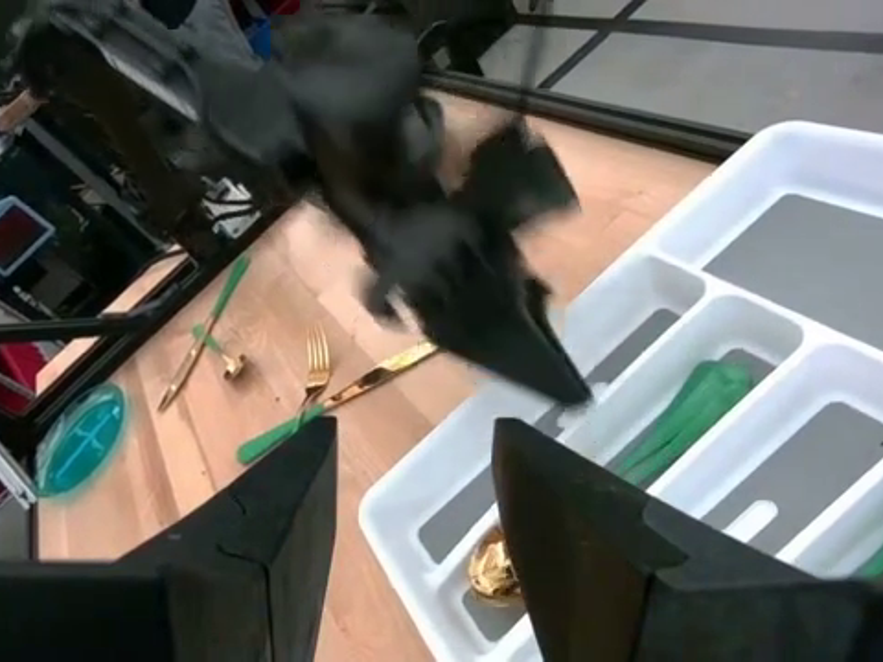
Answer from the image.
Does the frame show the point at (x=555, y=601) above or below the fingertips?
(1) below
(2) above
1
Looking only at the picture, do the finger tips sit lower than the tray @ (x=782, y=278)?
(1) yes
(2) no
1
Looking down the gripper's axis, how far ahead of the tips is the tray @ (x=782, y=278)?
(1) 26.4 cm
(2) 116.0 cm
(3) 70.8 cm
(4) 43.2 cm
1
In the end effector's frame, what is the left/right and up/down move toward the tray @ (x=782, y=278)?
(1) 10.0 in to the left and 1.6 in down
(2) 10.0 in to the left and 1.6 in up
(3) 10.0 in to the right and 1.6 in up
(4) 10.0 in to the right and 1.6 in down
4
